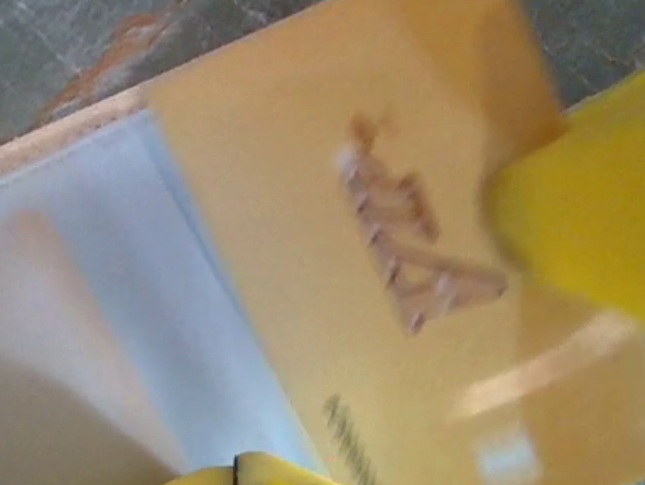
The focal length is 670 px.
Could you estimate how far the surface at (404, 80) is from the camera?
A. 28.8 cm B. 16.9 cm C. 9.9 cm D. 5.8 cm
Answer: C
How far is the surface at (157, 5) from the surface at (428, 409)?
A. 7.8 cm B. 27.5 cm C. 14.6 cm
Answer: A
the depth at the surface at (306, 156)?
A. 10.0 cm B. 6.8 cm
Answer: A
